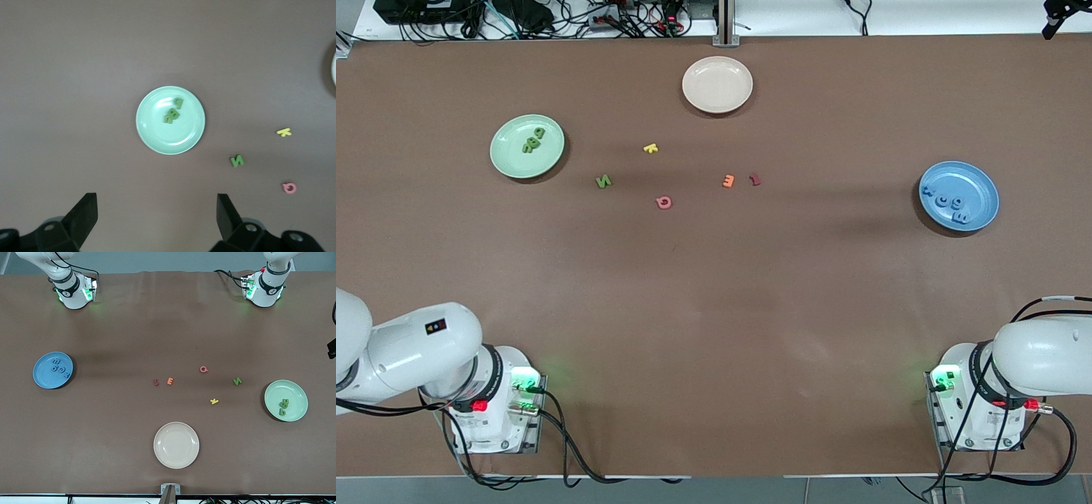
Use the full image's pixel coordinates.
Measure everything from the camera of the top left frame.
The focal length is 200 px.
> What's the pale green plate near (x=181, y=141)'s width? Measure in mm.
I'd say 203 millimetres.
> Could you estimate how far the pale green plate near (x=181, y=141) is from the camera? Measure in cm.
61.6 centimetres, roughly.
